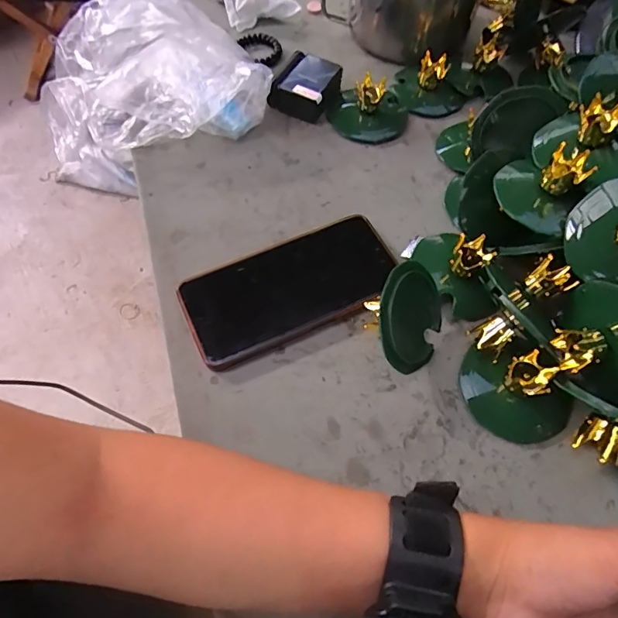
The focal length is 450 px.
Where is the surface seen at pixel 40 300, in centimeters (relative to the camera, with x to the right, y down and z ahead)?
(-66.6, -2.2, 110.8)

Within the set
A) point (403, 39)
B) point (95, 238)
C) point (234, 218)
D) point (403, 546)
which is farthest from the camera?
point (95, 238)

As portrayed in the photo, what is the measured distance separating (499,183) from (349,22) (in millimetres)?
285

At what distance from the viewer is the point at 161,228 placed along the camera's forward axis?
1.252 feet

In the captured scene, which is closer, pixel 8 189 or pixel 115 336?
pixel 115 336

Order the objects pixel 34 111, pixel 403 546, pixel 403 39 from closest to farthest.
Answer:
pixel 403 546 < pixel 403 39 < pixel 34 111

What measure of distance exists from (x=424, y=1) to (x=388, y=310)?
34.3cm

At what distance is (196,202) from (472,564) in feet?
1.09

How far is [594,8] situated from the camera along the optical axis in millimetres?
440

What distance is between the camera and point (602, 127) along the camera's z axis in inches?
12.36

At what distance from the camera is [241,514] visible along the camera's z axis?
22.1cm

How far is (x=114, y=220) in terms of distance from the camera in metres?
1.24

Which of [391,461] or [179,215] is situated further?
[179,215]

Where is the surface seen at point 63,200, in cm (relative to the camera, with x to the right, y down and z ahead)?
(-70.3, -31.0, 128.1)

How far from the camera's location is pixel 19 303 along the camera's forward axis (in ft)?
3.66

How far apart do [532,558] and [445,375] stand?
0.13 m

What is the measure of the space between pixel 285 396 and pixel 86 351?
90.0cm

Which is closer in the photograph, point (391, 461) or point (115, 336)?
point (391, 461)

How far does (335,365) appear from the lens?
325 millimetres

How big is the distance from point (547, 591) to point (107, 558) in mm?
207

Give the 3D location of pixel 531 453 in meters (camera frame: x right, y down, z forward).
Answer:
(0.149, 0.097, 0.299)

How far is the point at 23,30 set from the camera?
1500 mm

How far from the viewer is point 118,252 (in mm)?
1202
